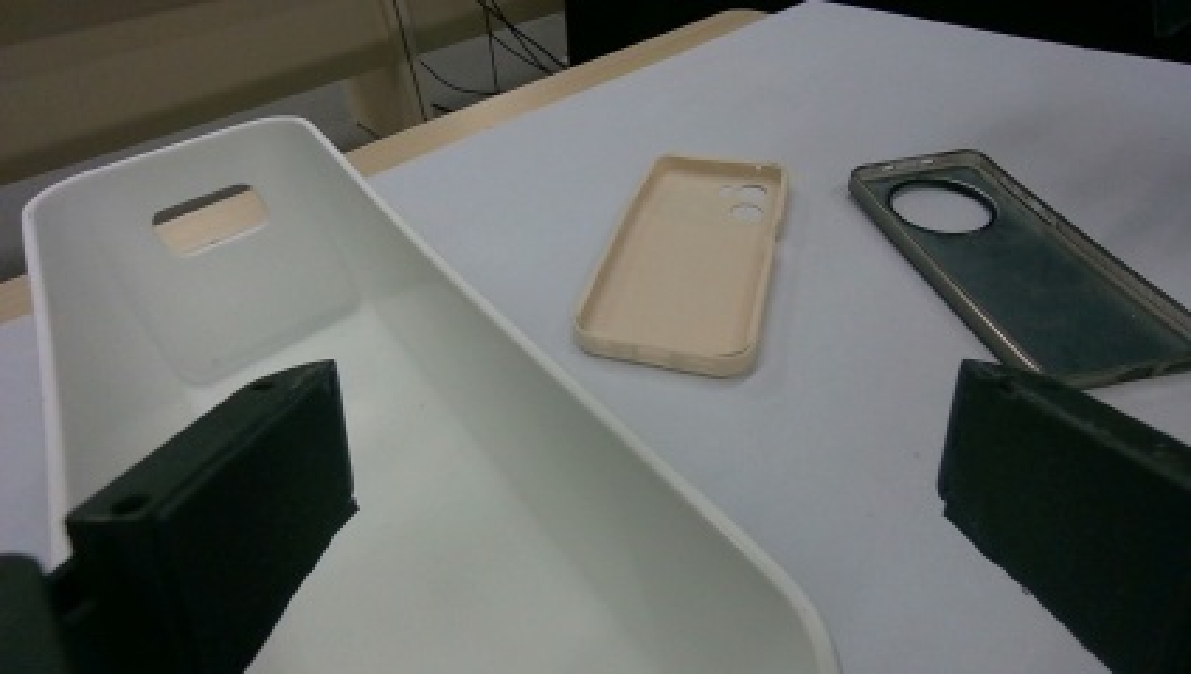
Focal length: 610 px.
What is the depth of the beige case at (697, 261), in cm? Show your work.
Physical size ≈ 8.3 cm
Edges: (608, 245), (768, 274)
Size in pixels = √((768 - 608)² + (274 - 245)²) = 163 px
Distance = focal length · physical size / size in pixels = 610 · 8.3 / 163 = 31.1 cm
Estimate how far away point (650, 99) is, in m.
0.47
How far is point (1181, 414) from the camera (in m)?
0.23
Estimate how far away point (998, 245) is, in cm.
30.6
